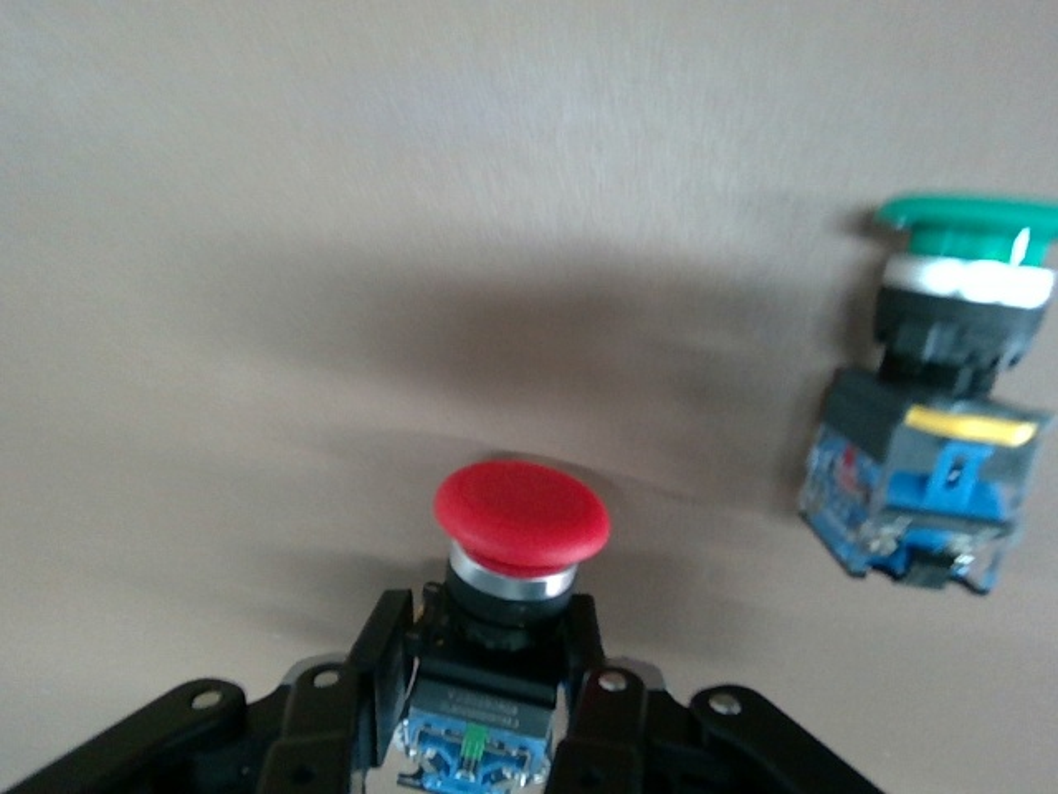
Q: With x increasing rightward in the image, would sorting the list [the green cap at pixel [949, 224], the red button at pixel [526, 521]] by descending x leave it unchanged?
A: yes
Q: Would denying that the red button at pixel [526, 521] is to the left of the green cap at pixel [949, 224] be a mistake?
A: yes
Q: A scanner reads this picture one horizontal line at a time, beginning with the top line. Which of the red button at pixel [526, 521] or the green cap at pixel [949, 224] does it reach first?
A: the green cap
